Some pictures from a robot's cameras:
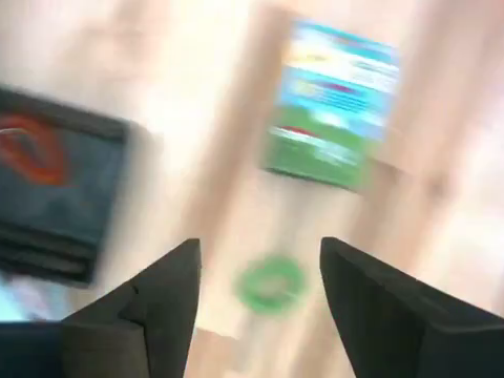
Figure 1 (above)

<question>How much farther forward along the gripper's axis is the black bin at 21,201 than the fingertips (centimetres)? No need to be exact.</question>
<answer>Approx. 14 centimeters.</answer>
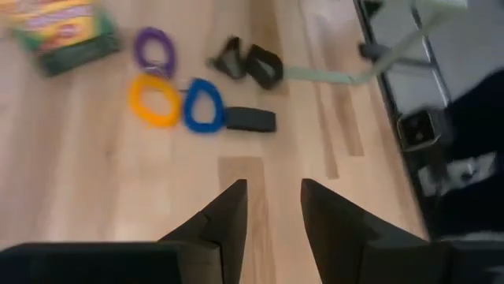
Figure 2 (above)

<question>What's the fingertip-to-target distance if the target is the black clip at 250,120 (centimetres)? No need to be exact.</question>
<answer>approx 16 centimeters</answer>
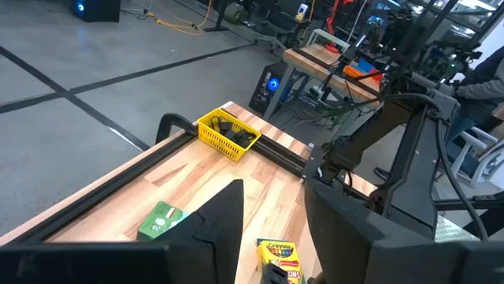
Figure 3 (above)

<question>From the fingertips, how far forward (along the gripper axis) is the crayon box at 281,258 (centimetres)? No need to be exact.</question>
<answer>Around 28 centimeters forward.</answer>
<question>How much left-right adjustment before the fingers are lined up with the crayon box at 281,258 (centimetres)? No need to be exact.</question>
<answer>For the crayon box at 281,258: 4 centimeters to the right.</answer>
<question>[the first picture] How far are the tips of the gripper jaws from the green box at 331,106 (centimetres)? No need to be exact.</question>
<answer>About 17 centimeters.</answer>
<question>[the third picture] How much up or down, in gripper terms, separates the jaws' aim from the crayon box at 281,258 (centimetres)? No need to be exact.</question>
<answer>You need 31 centimeters down.</answer>
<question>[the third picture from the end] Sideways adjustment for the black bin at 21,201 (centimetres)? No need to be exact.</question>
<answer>Roughly 17 centimeters to the left.</answer>
